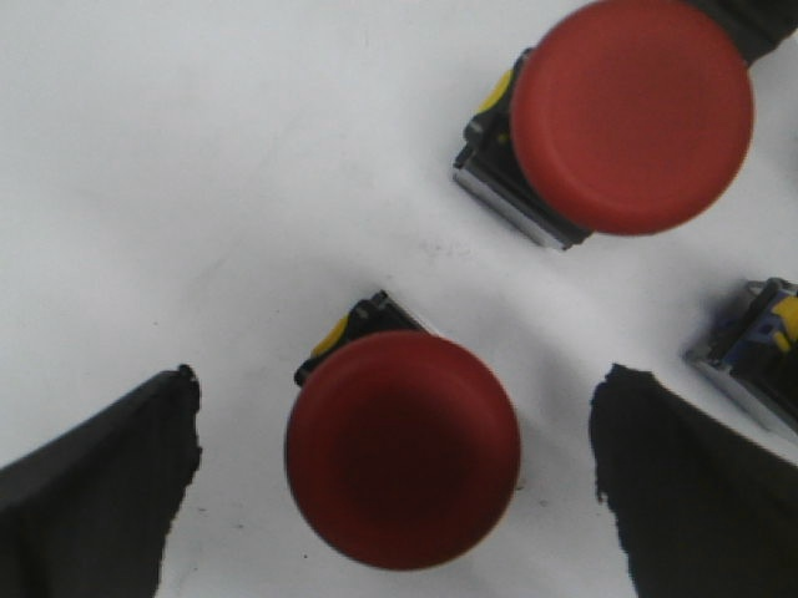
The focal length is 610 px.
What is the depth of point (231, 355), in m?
0.173
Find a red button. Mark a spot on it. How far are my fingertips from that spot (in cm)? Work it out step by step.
Where the fingertips would meet: pixel (398, 448), depth ≈ 11.6 cm
Red button: pixel (632, 106), depth ≈ 9.8 cm
Ahead = object depth − fingertip depth = 9.8 − 11.6 = -1.8 cm
Right of the fingertips ≈ 3.7 cm
Down from the fingertips ≈ -5.9 cm
Total distance = √(ahead² + right² + down²) = √((-1.8)² + 3.7² + (-5.9)²) = 7.2 cm
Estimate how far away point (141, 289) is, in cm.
17.2
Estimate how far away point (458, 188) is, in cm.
17.4
